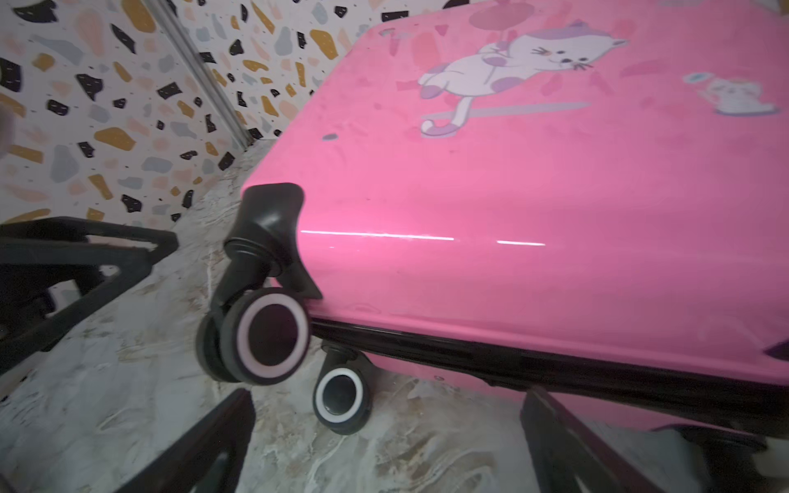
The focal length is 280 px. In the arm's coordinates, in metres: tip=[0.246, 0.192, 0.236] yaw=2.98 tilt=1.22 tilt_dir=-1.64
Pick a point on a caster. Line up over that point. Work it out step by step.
Caster: at (264, 334)
Where the gripper would land: (448, 476)
Gap right in the picture: about -0.083 m
Gap up in the picture: about 0.044 m
Picture right, in the arm's axes = (cos(yaw), sin(yaw)) = (cos(2.98), sin(2.98)) = (-0.987, 0.161)
Picture up, in the arm's axes = (-sin(yaw), cos(yaw)) = (-0.161, -0.987)
Move = gap right * picture right + gap up * picture up = -0.083 * (-0.987, 0.161) + 0.044 * (-0.161, -0.987) = (0.075, -0.057) m
Goal = tip + move = (0.246, 0.192) + (0.075, -0.057) = (0.321, 0.135) m
Length of the move = sqrt(0.075^2 + (-0.057)^2) = 0.094 m
Lined up before moving (within 0.02 m)? 0.094 >= 0.02, so no
